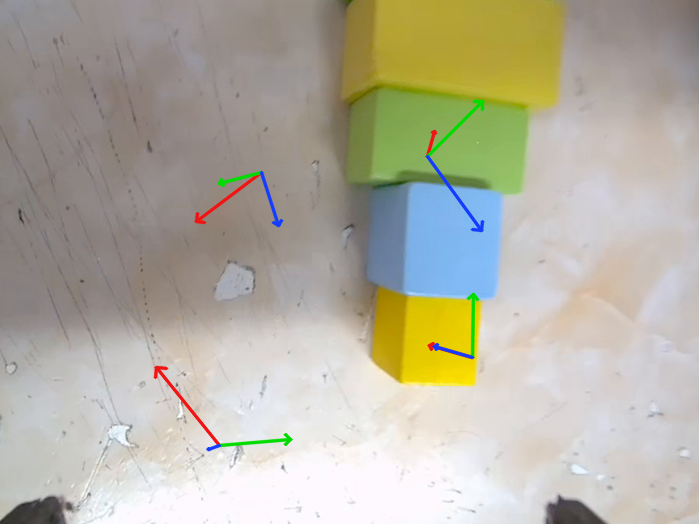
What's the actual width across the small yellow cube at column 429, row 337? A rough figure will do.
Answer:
31 mm or so.
